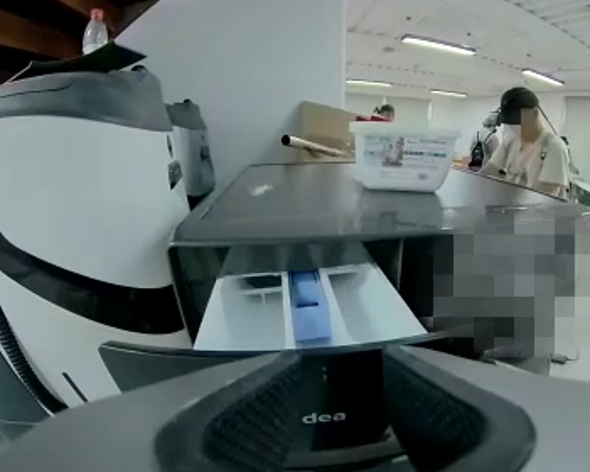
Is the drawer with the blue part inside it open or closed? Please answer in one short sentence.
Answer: The drawer is open.
depth from camera for the drawer seen at [309, 304]
[metres]
Answer: 0.213 m
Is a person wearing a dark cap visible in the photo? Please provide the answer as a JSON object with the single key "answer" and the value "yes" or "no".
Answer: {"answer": "yes"}
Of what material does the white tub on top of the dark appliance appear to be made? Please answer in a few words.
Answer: White plastic
